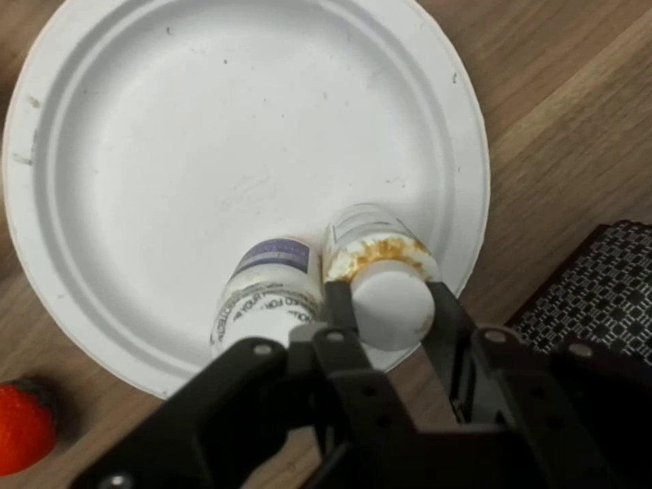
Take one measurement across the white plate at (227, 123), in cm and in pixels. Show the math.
Physical span ≈ 22.2 cm
Edge pixels: (5, 198), (490, 198)
Span in the image = 490 − 5 = 485 px
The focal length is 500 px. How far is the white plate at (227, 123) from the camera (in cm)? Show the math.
Distance from the camera = focal length × physical span / span in the image = 500 × 22.2 / 485 = 22.9 cm
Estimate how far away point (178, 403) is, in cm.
10.0
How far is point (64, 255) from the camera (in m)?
0.24
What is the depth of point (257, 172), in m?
0.24
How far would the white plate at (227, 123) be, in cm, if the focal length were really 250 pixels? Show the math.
Distance from the camera = focal length × physical span / span in the image = 250 × 22.2 / 485 = 11.4 cm
